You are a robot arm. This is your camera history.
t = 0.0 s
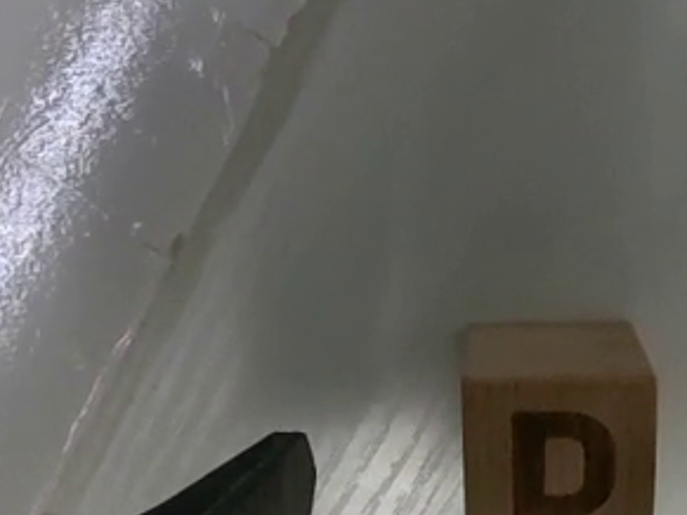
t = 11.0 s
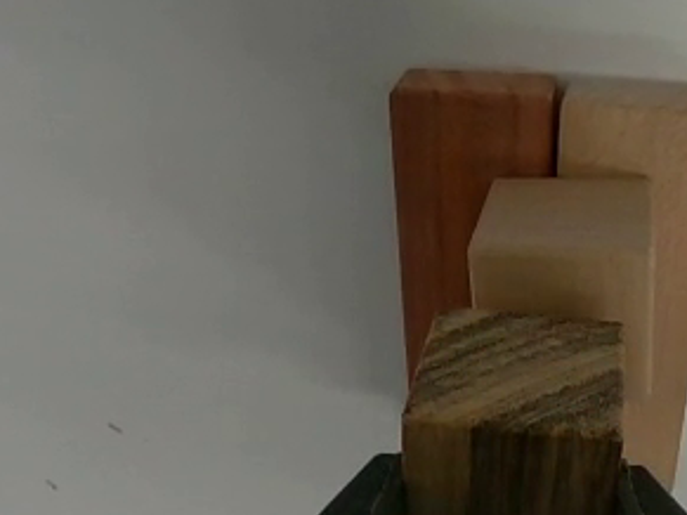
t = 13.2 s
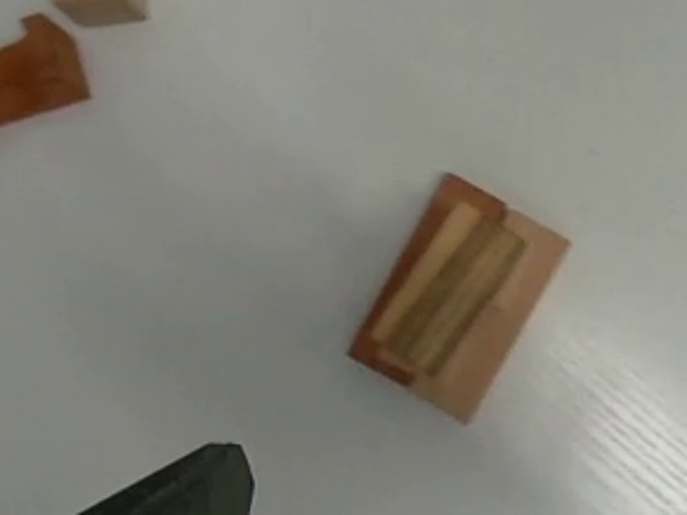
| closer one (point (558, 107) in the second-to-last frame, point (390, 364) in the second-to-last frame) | point (558, 107) in the second-to-last frame |
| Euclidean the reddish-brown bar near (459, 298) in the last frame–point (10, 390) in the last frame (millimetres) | 213 |
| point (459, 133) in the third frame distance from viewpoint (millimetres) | 413 |
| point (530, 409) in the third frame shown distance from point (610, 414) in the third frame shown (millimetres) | 35 |
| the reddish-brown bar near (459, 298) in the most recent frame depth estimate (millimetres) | 334 |
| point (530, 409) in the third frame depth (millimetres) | 393 |
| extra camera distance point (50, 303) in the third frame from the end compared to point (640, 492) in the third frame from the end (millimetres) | 34 |
